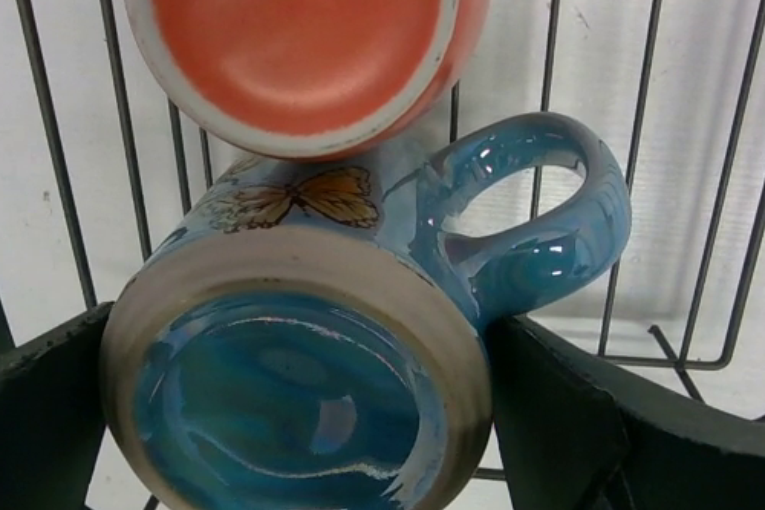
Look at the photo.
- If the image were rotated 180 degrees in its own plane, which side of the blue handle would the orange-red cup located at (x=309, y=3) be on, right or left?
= right
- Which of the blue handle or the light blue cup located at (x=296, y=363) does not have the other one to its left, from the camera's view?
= the light blue cup
